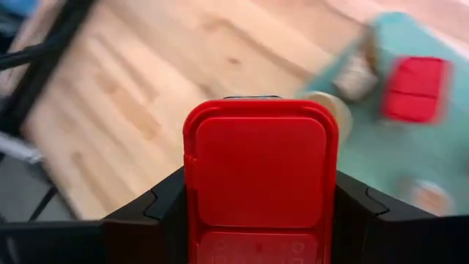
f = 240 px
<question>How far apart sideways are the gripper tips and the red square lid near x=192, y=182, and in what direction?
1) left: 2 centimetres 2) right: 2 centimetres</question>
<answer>1</answer>
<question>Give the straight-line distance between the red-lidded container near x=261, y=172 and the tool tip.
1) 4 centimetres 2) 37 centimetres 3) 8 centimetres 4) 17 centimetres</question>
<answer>1</answer>
